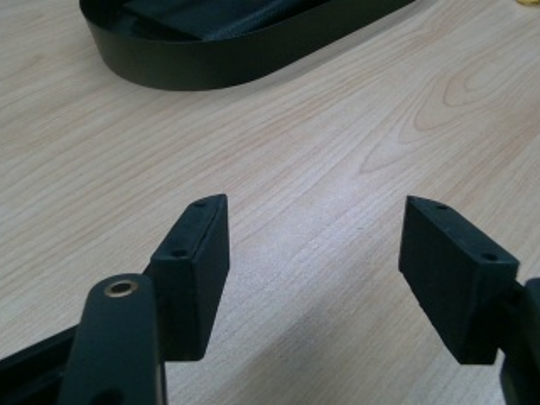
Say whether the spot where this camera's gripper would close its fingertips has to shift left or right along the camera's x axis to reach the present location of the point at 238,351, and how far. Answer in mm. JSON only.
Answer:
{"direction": "left", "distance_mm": 24}

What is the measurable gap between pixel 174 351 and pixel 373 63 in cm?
21.8

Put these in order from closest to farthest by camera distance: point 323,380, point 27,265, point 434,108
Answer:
1. point 323,380
2. point 27,265
3. point 434,108

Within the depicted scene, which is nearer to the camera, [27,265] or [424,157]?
[27,265]

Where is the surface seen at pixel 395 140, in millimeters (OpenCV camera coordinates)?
(65, -32, 189)

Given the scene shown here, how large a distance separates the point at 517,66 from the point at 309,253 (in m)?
0.194

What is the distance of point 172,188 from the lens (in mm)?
174

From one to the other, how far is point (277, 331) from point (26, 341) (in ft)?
0.288

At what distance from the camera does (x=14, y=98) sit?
0.728ft

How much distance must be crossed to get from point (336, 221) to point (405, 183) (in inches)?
1.61

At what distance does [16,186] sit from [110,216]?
54 mm

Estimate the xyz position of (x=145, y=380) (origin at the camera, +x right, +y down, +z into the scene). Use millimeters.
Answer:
(-16, 23, 48)

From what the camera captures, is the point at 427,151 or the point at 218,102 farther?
the point at 218,102

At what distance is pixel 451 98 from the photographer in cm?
20.9

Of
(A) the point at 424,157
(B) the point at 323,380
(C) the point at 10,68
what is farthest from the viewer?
(C) the point at 10,68

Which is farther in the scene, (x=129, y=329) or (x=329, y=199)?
(x=329, y=199)

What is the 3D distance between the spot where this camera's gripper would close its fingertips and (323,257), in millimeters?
38

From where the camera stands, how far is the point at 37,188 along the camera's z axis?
0.578 ft

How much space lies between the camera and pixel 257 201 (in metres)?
0.167

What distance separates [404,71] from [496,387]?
18.1 cm

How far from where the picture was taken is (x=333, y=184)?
172 millimetres

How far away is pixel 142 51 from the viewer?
0.206m

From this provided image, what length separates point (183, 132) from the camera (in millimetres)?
198

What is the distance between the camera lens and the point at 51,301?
0.459 feet

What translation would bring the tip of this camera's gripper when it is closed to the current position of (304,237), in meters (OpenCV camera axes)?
(0.002, 0.007, 0.041)

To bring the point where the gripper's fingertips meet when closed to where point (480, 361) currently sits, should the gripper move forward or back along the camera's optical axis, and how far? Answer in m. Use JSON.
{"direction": "back", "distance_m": 0.040}

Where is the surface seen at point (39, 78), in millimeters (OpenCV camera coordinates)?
(-146, -79, 235)
